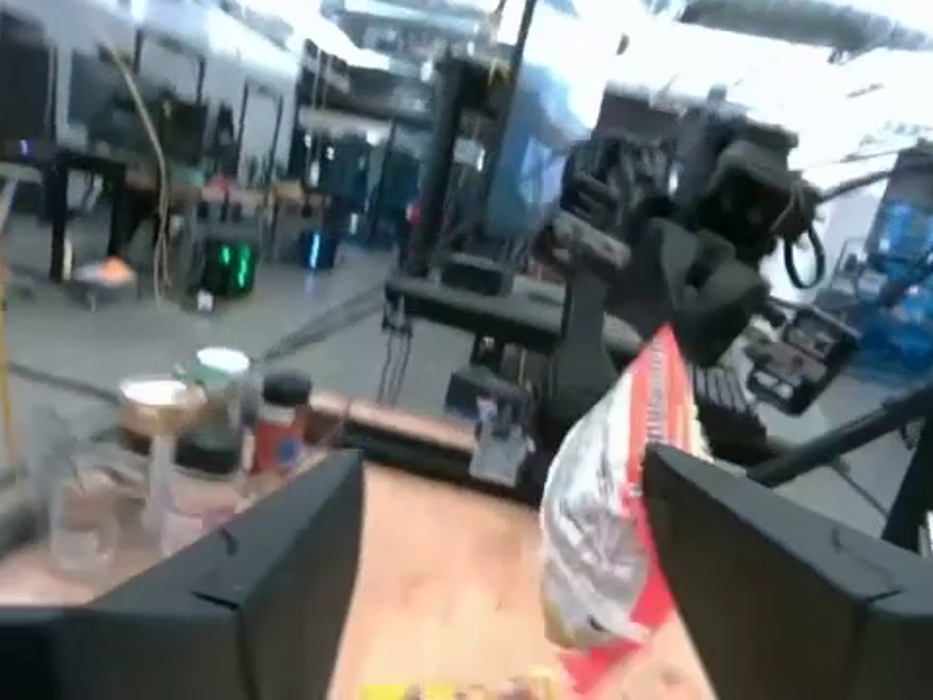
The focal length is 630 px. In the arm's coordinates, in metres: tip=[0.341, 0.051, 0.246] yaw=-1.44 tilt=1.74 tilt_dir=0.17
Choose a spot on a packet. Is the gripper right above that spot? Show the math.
Packet: pixel (609, 510)
Going straight down, the gripper lands: below the image
Offset right in the image ≈ 0.023 m
Offset up in the image ≈ 0.006 m
Image right, in the arm's axes = (cos(yaw), sin(yaw)) = (cos(-1.44), sin(-1.44)) = (0.130, -0.991)
Image up, in the arm's axes = (-sin(yaw), cos(yaw)) = (0.991, 0.130)
Move = offset right · image right + offset up · image up = 0.023 · (0.130, -0.991) + 0.006 · (0.991, 0.130) = (0.009, -0.022) m
New position = tip + move = (0.341, 0.051) + (0.009, -0.022) = (0.350, 0.029) m
Distance to move = √(0.009² + (-0.022)²) = 0.024 m
Lined up (within 0.02 m)? 0.024 ≥ 0.02, so no
